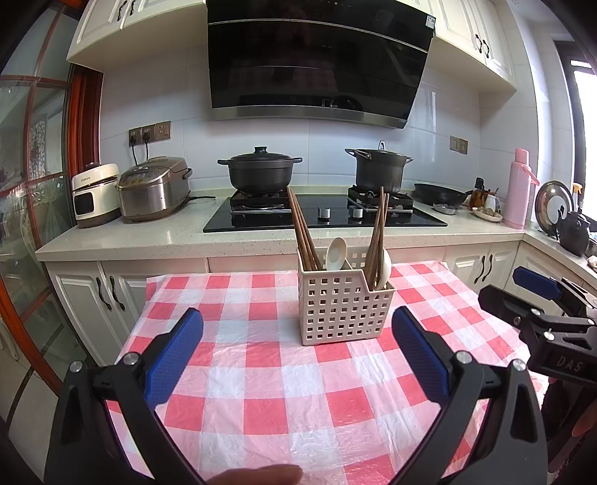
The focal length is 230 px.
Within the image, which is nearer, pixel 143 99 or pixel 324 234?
pixel 324 234

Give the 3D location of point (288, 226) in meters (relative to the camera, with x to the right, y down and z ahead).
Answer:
(-0.024, -0.052, 0.625)

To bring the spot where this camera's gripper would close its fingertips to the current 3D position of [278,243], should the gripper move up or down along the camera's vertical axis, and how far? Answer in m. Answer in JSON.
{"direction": "up", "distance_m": 0.041}

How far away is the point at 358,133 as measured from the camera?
3.350 ft

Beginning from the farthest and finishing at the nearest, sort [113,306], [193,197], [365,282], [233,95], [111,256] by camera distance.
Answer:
[193,197], [233,95], [113,306], [111,256], [365,282]

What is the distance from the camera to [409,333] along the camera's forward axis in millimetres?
90

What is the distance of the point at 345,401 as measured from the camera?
256mm

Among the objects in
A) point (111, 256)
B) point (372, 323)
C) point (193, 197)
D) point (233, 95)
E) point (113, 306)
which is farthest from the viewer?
point (193, 197)

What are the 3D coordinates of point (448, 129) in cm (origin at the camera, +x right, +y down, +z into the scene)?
(91.9, -70.8, 104.7)

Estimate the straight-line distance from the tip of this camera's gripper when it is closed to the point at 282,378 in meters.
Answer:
0.23

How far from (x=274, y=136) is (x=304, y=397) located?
3.339ft

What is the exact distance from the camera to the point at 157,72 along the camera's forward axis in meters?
0.74

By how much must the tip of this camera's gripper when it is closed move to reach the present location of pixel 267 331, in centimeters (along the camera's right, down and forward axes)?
(-5.3, 11.9, 25.9)

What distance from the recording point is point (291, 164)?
75.0cm

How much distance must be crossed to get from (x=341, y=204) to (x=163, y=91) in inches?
39.87

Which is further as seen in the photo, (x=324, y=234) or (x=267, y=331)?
(x=324, y=234)

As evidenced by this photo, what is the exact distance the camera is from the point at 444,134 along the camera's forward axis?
1059mm

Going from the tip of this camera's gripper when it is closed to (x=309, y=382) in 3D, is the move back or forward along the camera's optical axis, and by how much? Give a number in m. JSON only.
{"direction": "forward", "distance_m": 0.158}

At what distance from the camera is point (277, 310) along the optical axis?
44.5 cm

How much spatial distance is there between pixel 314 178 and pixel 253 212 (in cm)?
48.2

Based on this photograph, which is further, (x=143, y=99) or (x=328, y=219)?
(x=143, y=99)

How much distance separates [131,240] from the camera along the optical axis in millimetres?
537

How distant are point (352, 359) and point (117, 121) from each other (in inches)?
55.50

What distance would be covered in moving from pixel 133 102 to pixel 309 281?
1.25 meters

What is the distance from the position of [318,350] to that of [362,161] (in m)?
0.69

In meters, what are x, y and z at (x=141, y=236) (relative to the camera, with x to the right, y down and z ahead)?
(-0.459, -0.028, 0.566)

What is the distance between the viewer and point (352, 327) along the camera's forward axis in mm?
349
